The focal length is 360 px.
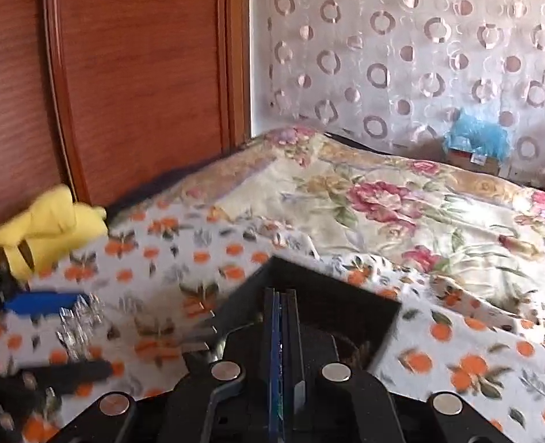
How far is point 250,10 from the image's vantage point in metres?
2.068

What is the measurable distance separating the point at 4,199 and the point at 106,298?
0.653 metres

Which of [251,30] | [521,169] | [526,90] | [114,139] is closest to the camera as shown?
[114,139]

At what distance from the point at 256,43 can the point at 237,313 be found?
2.267 metres

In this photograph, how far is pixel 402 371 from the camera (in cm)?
27.3

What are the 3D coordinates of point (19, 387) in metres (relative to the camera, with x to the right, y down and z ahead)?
(-0.120, 0.079, 0.123)

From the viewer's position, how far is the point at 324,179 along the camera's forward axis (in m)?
1.258

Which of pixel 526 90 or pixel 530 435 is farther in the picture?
pixel 526 90

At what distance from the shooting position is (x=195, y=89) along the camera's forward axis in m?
1.217

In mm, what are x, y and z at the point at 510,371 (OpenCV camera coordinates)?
(217, 140, 251)

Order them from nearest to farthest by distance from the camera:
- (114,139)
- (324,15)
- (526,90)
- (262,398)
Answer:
(262,398), (114,139), (526,90), (324,15)

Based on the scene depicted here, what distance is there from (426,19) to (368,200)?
1.252 meters

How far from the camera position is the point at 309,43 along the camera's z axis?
6.562ft

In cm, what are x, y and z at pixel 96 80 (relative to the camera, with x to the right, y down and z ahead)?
(-49.7, -39.2, 85.3)

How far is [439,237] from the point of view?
92.8cm

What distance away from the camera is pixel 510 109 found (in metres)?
1.574

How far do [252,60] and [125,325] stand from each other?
2265 millimetres

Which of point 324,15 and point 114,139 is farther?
point 324,15

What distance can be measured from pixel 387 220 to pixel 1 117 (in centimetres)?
110.1

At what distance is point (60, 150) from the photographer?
2.791ft

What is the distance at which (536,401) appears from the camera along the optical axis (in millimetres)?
218

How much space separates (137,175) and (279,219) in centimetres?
49.3

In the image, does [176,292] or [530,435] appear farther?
[176,292]
